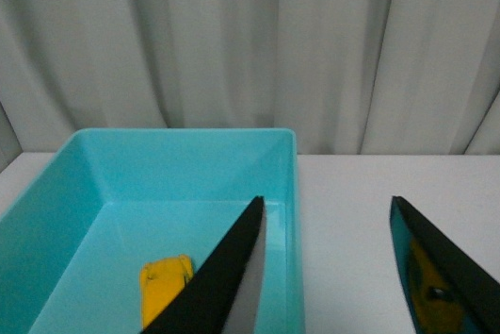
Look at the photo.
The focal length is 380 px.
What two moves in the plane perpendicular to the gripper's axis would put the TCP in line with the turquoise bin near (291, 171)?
left: 0.5 cm; down: 15.9 cm

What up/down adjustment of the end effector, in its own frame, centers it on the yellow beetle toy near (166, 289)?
down: 21.2 cm

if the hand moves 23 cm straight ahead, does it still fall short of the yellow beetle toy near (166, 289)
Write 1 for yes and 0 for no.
0

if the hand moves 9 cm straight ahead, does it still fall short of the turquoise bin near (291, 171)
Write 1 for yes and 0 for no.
1

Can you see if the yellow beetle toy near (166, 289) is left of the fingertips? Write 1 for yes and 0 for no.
1

